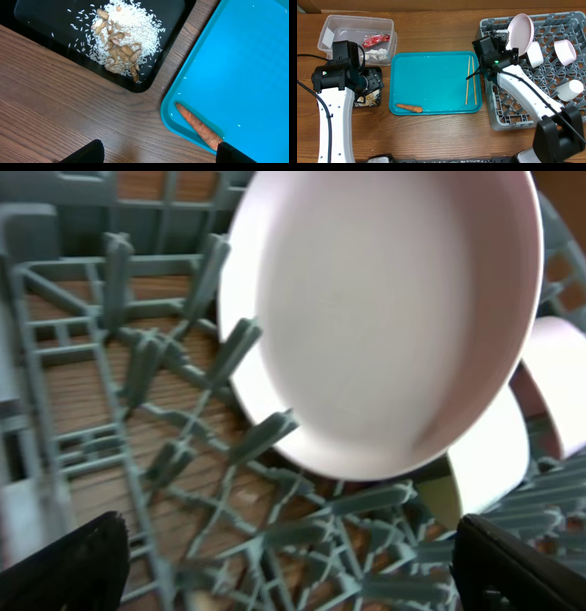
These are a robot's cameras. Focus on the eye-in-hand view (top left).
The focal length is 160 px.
[request] How big is the sideways gap from the hand to the carrot seen at 200,129, and which way?
[reply] Right: 73 mm
[request] Give the depth of the carrot seen at 200,129 relative to the camera.
[reply] 295 mm
[request] From fingertips to the teal tray seen at 250,75, what's the distance?
[reply] 270 mm
[request] Work out how the tool tip must move in its own frame to touch the black tray seen at 45,25.
[reply] Left: 195 mm, up: 51 mm, forward: 221 mm
